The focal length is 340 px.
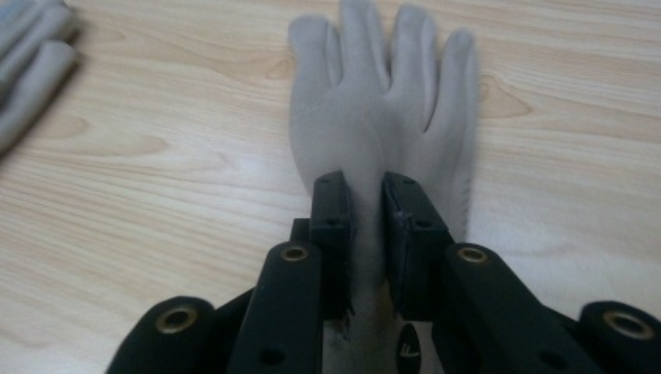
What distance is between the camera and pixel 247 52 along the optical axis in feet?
0.622

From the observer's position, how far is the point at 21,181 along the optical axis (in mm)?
167

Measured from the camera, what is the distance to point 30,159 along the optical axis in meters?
0.172

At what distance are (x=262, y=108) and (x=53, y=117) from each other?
0.117 metres

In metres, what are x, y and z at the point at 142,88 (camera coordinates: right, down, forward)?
(-0.103, -0.054, 0.186)

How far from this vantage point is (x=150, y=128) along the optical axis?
0.568ft

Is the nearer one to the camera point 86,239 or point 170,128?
point 86,239

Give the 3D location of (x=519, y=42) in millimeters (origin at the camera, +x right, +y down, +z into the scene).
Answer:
(99, -75, 176)

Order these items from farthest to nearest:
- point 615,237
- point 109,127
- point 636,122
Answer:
point 109,127 > point 636,122 > point 615,237

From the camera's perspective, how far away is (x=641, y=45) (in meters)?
0.168

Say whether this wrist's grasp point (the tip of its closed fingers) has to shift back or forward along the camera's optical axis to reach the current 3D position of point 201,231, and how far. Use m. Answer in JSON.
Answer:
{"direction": "forward", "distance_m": 0.034}

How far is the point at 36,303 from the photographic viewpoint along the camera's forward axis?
14.0cm

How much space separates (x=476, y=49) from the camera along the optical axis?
0.569 ft

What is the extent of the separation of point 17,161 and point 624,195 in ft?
0.928

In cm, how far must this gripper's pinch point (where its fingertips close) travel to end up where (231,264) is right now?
6.1

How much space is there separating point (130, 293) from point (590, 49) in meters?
0.244

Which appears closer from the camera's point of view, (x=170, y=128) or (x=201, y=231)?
(x=201, y=231)

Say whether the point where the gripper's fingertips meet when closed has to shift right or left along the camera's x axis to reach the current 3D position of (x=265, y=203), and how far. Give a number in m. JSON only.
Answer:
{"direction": "left", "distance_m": 0.037}

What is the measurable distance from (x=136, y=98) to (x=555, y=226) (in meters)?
0.211

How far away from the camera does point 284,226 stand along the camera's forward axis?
143mm

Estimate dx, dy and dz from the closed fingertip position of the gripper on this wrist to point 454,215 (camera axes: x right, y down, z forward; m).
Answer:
(0.039, 0.005, 0.017)

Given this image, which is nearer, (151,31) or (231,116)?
(231,116)

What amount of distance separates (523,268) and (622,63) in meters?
0.121

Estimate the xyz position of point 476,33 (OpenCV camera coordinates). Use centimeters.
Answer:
(7.8, -8.2, 18.1)

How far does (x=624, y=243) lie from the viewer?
0.129 metres

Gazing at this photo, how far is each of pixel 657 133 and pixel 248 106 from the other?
18.7 centimetres

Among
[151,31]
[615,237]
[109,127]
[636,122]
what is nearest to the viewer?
[615,237]
